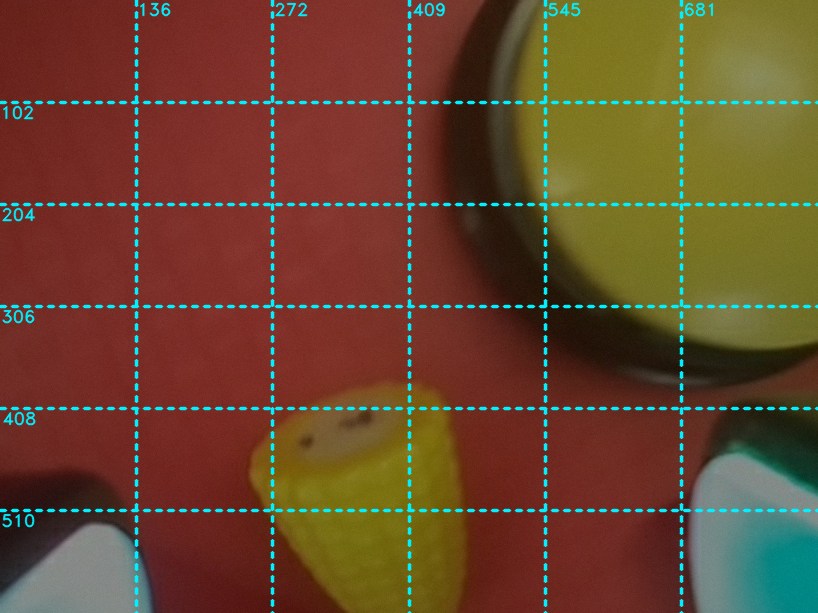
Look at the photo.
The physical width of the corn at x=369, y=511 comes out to 2.8 cm.
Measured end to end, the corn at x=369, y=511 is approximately 4.1 cm.
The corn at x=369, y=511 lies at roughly 10.7 cm from the camera.
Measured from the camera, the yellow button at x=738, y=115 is 10.5 cm away.
